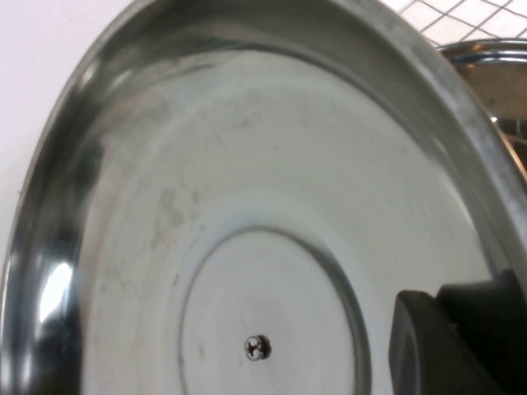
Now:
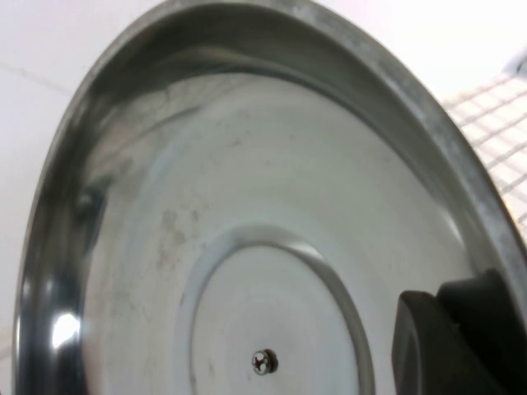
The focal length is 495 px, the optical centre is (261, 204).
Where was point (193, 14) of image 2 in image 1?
out of view
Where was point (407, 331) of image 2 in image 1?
on the gripper
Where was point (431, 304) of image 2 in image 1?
on the gripper
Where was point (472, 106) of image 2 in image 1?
out of view
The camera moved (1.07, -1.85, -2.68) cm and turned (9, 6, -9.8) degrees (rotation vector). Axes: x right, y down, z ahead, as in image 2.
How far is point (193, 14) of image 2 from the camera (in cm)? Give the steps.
Same point in image 1: out of view, so can't triangulate
Depth by eye ≈ 15.3 cm
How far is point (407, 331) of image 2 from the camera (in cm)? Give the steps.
Same point in image 1: it moves with the camera, so can't triangulate
Depth by eye ≈ 10.0 cm
